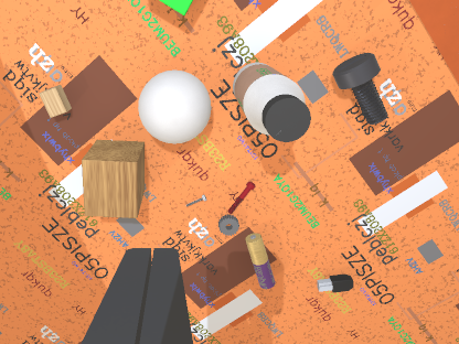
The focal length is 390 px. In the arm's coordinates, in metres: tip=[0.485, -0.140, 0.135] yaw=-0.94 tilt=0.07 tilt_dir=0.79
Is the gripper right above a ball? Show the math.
Ball: pixel (174, 106)
Where the gripper would land: (177, 97)
Error right in the picture ~ -0.002 m
Error up in the picture ~ -0.006 m
Picture right, in the arm's axes = (cos(yaw), sin(yaw)) = (cos(-0.94), sin(-0.94)) = (0.590, -0.808)
Picture up, in the arm's axes = (-sin(yaw), cos(yaw)) = (0.808, 0.590)
Move = error right * picture right + error up * picture up = -0.002 * (0.590, -0.808) + (-0.006) * (0.808, 0.590) = (-0.006, -0.002) m
Goal = tip + move = (0.485, -0.140) + (-0.006, -0.002) = (0.479, -0.142) m
Length of the move = sqrt((-0.006)**2 + (-0.002)**2) = 0.006 m
Lined up (within 0.02 m)? 0.006 < 0.02, so yes
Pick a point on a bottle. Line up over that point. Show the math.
Bottle: pixel (271, 101)
Where the gripper would land: (177, 97)
Error right in the picture ~ 0.065 m
Error up in the picture ~ 0.011 m
Picture right, in the arm's axes = (cos(yaw), sin(yaw)) = (cos(-0.94), sin(-0.94)) = (0.590, -0.808)
Picture up, in the arm's axes = (-sin(yaw), cos(yaw)) = (0.808, 0.590)
Move = error right * picture right + error up * picture up = 0.065 * (0.590, -0.808) + 0.011 * (0.808, 0.590) = (0.047, -0.046) m
Goal = tip + move = (0.485, -0.140) + (0.047, -0.046) = (0.532, -0.186) m
Length of the move = sqrt(0.047**2 + (-0.046)**2) = 0.066 m
Already lined up (within 0.02 m)? 0.066 >= 0.02, so no
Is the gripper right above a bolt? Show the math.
Bolt: pixel (242, 196)
Where the gripper would land: (177, 97)
Error right in the picture ~ 0.065 m
Error up in the picture ~ -0.117 m
Picture right, in the arm's axes = (cos(yaw), sin(yaw)) = (cos(-0.94), sin(-0.94)) = (0.590, -0.808)
Picture up, in the arm's axes = (-sin(yaw), cos(yaw)) = (0.808, 0.590)
Move = error right * picture right + error up * picture up = 0.065 * (0.590, -0.808) + (-0.117) * (0.808, 0.590) = (-0.056, -0.122) m
Goal = tip + move = (0.485, -0.140) + (-0.056, -0.122) = (0.429, -0.262) m
Length of the move = sqrt((-0.056)**2 + (-0.122)**2) = 0.134 m
Lined up (within 0.02 m)? 0.134 >= 0.02, so no
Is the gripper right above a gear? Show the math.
Gear: pixel (228, 228)
Where the gripper would land: (177, 97)
Error right in the picture ~ 0.052 m
Error up in the picture ~ -0.157 m
Picture right, in the arm's axes = (cos(yaw), sin(yaw)) = (cos(-0.94), sin(-0.94)) = (0.590, -0.808)
Picture up, in the arm's axes = (-sin(yaw), cos(yaw)) = (0.808, 0.590)
Move = error right * picture right + error up * picture up = 0.052 * (0.590, -0.808) + (-0.157) * (0.808, 0.590) = (-0.096, -0.135) m
Goal = tip + move = (0.485, -0.140) + (-0.096, -0.135) = (0.389, -0.275) m
Length of the move = sqrt((-0.096)**2 + (-0.135)**2) = 0.166 m
Lined up (within 0.02 m)? 0.166 >= 0.02, so no
